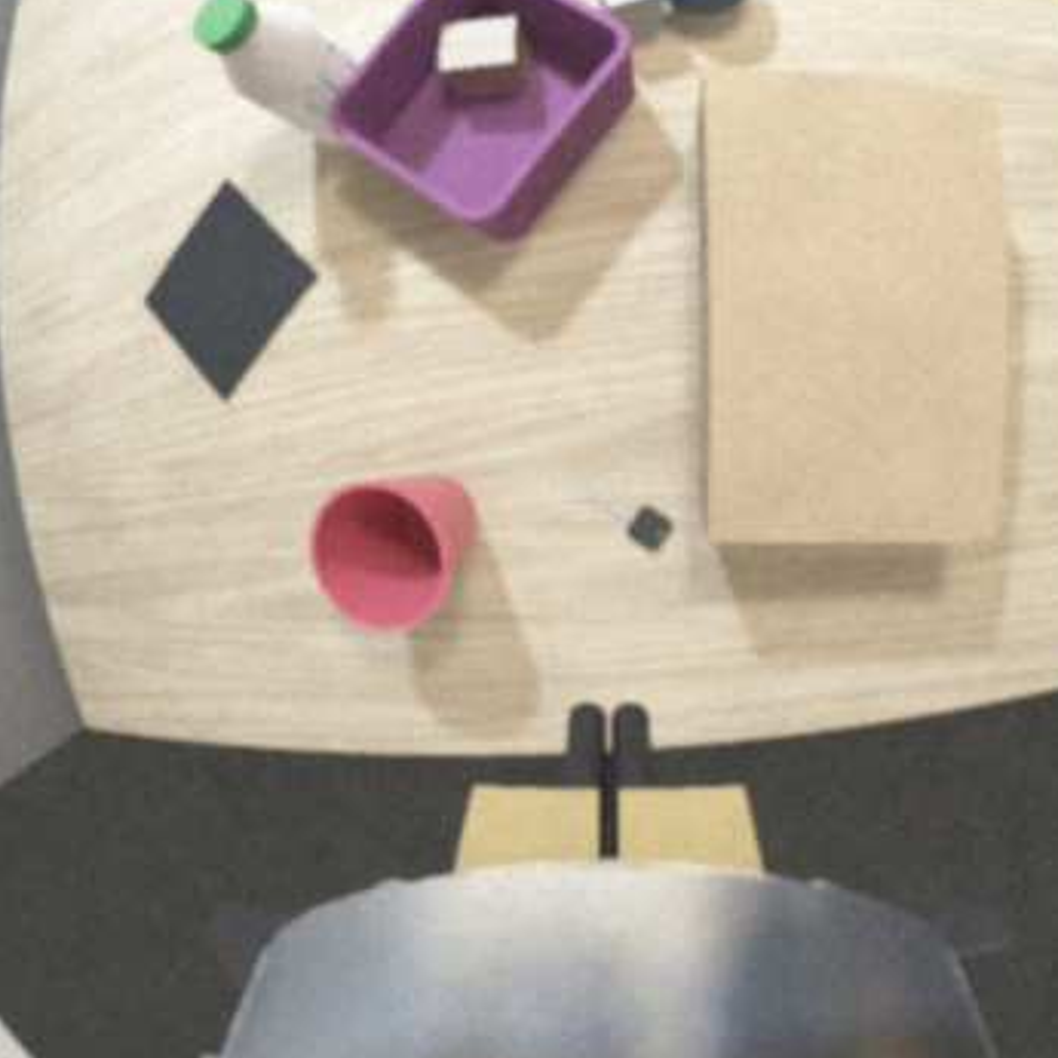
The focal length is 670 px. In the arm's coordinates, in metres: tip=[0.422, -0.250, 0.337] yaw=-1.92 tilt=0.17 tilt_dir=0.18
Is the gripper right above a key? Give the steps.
Key: pixel (639, 522)
Where the gripper would land: (652, 462)
Error right in the image ≈ -0.006 m
Error up in the image ≈ -0.035 m
Image right, in the arm's axes = (cos(yaw), sin(yaw)) = (cos(-1.92), sin(-1.92)) = (-0.342, -0.940)
Image up, in the arm's axes = (-sin(yaw), cos(yaw)) = (0.940, -0.342)
Move = error right × image right + error up × image up = -0.006 × (-0.342, -0.940) + (-0.035) × (0.940, -0.342) = (-0.031, 0.018) m
Goal = tip + move = (0.422, -0.250) + (-0.031, 0.018) = (0.391, -0.232) m
Distance to move = √((-0.031)² + 0.018²) = 0.036 m
Lined up (within 0.02 m)? 0.036 ≥ 0.02, so no
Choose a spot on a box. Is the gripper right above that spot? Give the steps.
Box: pixel (851, 311)
Where the gripper would land: (652, 462)
Error right in the image ≈ 0.090 m
Error up in the image ≈ 0.081 m
Image right, in the arm's axes = (cos(yaw), sin(yaw)) = (cos(-1.92), sin(-1.92)) = (-0.342, -0.940)
Image up, in the arm's axes = (-sin(yaw), cos(yaw)) = (0.940, -0.342)
Move = error right × image right + error up × image up = 0.090 × (-0.342, -0.940) + 0.081 × (0.940, -0.342) = (0.045, -0.112) m
Goal = tip + move = (0.422, -0.250) + (0.045, -0.112) = (0.467, -0.362) m
Distance to move = √(0.045² + (-0.112)²) = 0.121 m
Lined up (within 0.02 m)? 0.121 ≥ 0.02, so no
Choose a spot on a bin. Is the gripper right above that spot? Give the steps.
Bin: pixel (489, 124)
Where the gripper would land: (652, 462)
Error right in the image ≈ -0.093 m
Error up in the image ≈ 0.199 m
Image right, in the arm's axes = (cos(yaw), sin(yaw)) = (cos(-1.92), sin(-1.92)) = (-0.342, -0.940)
Image up, in the arm's axes = (-sin(yaw), cos(yaw)) = (0.940, -0.342)
Move = error right × image right + error up × image up = -0.093 × (-0.342, -0.940) + 0.199 × (0.940, -0.342) = (0.219, 0.019) m
Goal = tip + move = (0.422, -0.250) + (0.219, 0.019) = (0.641, -0.231) m
Distance to move = √(0.219² + 0.019²) = 0.220 m
Lined up (within 0.02 m)? 0.220 ≥ 0.02, so no
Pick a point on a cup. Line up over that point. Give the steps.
Cup: pixel (391, 547)
Where the gripper would land: (652, 462)
Error right in the image ≈ -0.151 m
Error up in the image ≈ -0.048 m
Image right, in the arm's axes = (cos(yaw), sin(yaw)) = (cos(-1.92), sin(-1.92)) = (-0.342, -0.940)
Image up, in the arm's axes = (-sin(yaw), cos(yaw)) = (0.940, -0.342)
Move = error right × image right + error up × image up = -0.151 × (-0.342, -0.940) + (-0.048) × (0.940, -0.342) = (0.007, 0.158) m
Goal = tip + move = (0.422, -0.250) + (0.007, 0.158) = (0.429, -0.092) m
Distance to move = √(0.007² + 0.158²) = 0.158 m
Lined up to begin with (within 0.02 m)? 0.158 ≥ 0.02, so no
